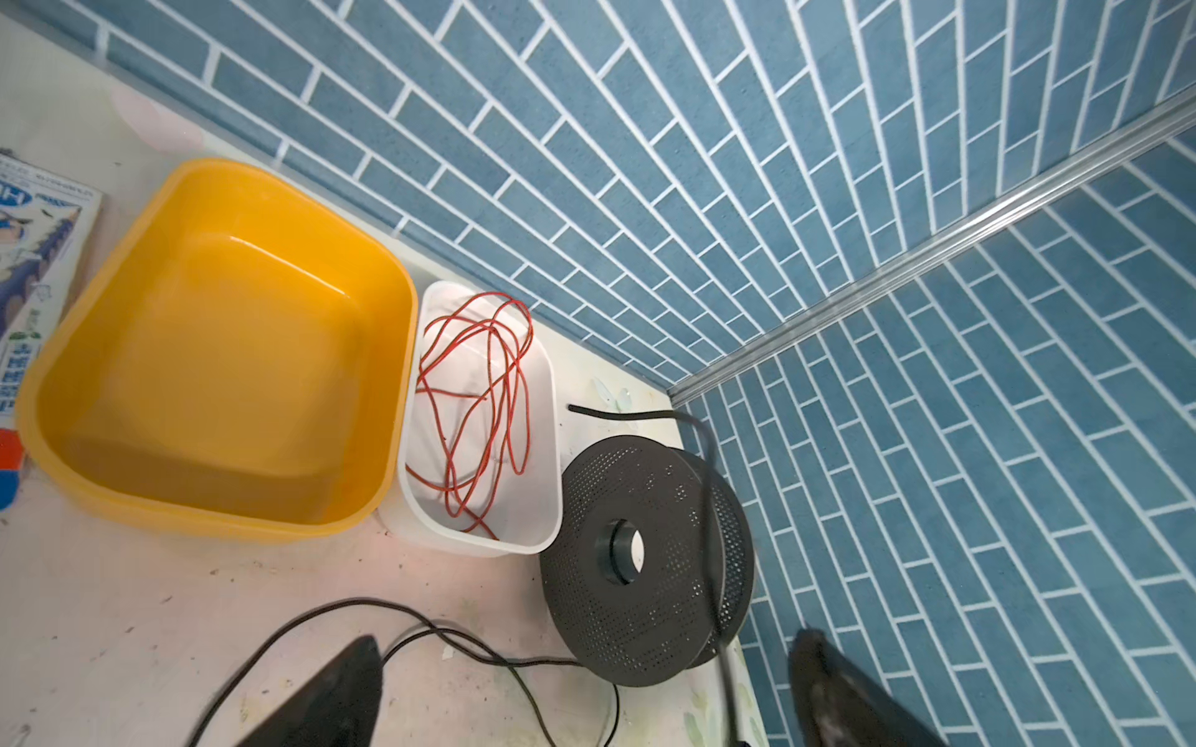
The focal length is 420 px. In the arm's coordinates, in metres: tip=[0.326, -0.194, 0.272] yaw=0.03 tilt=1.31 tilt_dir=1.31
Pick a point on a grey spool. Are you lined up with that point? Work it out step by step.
Grey spool: at (628, 615)
Where the gripper would land if lowered straight down: (224, 741)
Error right in the image ≈ 0.232 m
Error up in the image ≈ 0.088 m
Image right, in the arm's axes = (cos(yaw), sin(yaw)) = (cos(0.03), sin(0.03)) = (1.000, 0.030)
Image up, in the arm's axes = (-sin(yaw), cos(yaw)) = (-0.030, 1.000)
Move = error right * image right + error up * image up = 0.232 * (1.000, 0.030) + 0.088 * (-0.030, 1.000) = (0.229, 0.095) m
Target = tip + move = (0.326, -0.194) + (0.229, 0.095) = (0.555, -0.099) m
Length of the move = sqrt(0.229^2 + 0.095^2) = 0.248 m
Lined up (within 0.02 m)? 0.248 >= 0.02, so no
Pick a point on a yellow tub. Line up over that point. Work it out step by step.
Yellow tub: at (213, 390)
Where the gripper would land if lowered straight down: (224, 741)
Error right in the image ≈ -0.093 m
Error up in the image ≈ 0.177 m
Image right, in the arm's axes = (cos(yaw), sin(yaw)) = (cos(0.03), sin(0.03)) = (1.000, 0.030)
Image up, in the arm's axes = (-sin(yaw), cos(yaw)) = (-0.030, 1.000)
Move = error right * image right + error up * image up = -0.093 * (1.000, 0.030) + 0.177 * (-0.030, 1.000) = (-0.098, 0.174) m
Target = tip + move = (0.326, -0.194) + (-0.098, 0.174) = (0.228, -0.020) m
Length of the move = sqrt((-0.098)^2 + 0.174^2) = 0.200 m
Already lined up (within 0.02 m)? 0.200 >= 0.02, so no
